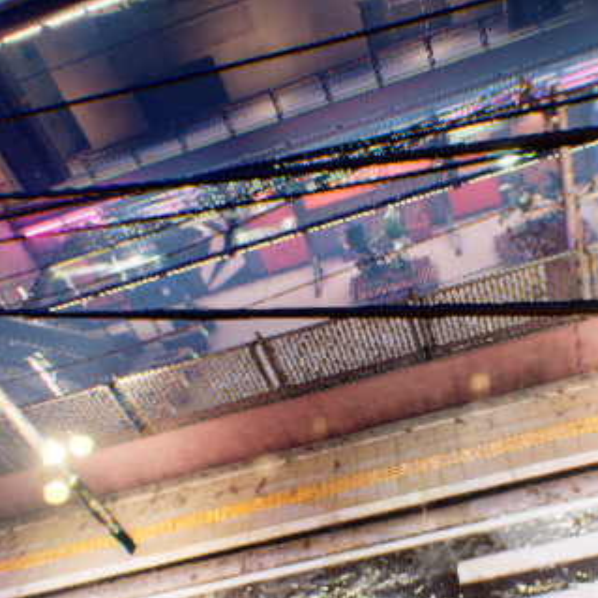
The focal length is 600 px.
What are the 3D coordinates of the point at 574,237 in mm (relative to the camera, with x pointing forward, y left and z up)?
(10492, -4926, 1054)

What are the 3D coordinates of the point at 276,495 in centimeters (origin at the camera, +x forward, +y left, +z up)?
(960, 36, -328)

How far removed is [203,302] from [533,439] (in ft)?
91.9

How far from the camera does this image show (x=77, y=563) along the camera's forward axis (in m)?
10.0

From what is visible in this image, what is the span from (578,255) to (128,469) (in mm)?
8442

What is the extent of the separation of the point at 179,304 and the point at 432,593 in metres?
30.2

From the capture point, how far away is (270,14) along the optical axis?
4868 centimetres

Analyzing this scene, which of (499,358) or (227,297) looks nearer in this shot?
(499,358)

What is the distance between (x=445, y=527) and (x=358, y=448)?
2.31 metres

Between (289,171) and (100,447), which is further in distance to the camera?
(100,447)

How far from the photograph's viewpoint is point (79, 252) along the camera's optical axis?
2523 centimetres

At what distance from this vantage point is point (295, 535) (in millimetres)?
8760

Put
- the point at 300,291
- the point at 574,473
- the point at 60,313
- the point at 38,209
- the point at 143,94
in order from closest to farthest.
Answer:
the point at 60,313
the point at 574,473
the point at 38,209
the point at 300,291
the point at 143,94

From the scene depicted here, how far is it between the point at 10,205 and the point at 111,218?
438 inches

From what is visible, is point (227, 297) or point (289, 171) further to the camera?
point (227, 297)

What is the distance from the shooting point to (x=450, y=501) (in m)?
8.22

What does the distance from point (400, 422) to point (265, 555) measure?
10.3 feet

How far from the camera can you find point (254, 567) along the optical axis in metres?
8.67

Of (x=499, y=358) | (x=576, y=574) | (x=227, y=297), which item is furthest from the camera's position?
(x=227, y=297)

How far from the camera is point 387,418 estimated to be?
33.0ft

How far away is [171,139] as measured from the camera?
47683mm

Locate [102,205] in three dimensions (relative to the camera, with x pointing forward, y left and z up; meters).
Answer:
(33.68, 9.60, 4.21)

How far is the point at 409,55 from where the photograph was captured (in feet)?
146
